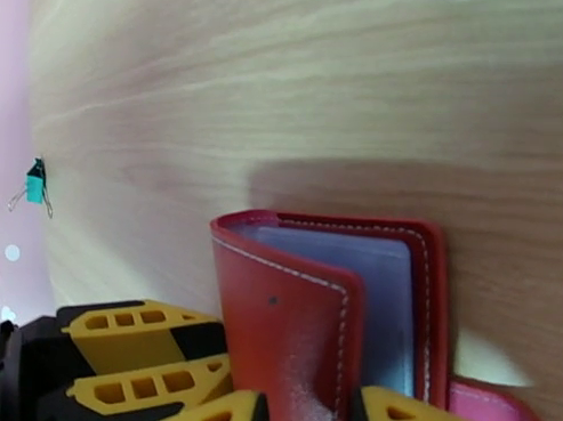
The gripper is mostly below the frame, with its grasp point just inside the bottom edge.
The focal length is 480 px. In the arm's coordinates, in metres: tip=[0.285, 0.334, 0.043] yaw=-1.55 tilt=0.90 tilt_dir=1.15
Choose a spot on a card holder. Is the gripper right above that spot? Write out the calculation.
Card holder: pixel (288, 324)
Where the gripper would land: (335, 397)
Offset right in the image ≈ -0.017 m
Offset up in the image ≈ 0.012 m
Image right, in the arm's axes = (cos(yaw), sin(yaw)) = (cos(-1.55), sin(-1.55)) = (0.021, -1.000)
Image up, in the arm's axes = (-sin(yaw), cos(yaw)) = (1.000, 0.021)
Move = offset right × image right + offset up × image up = -0.017 × (0.021, -1.000) + 0.012 × (1.000, 0.021) = (0.012, 0.017) m
Target = tip + move = (0.285, 0.334) + (0.012, 0.017) = (0.297, 0.351) m
Length of the move = √(0.012² + 0.017²) = 0.021 m
Lined up (within 0.02 m)? 0.021 ≥ 0.02, so no
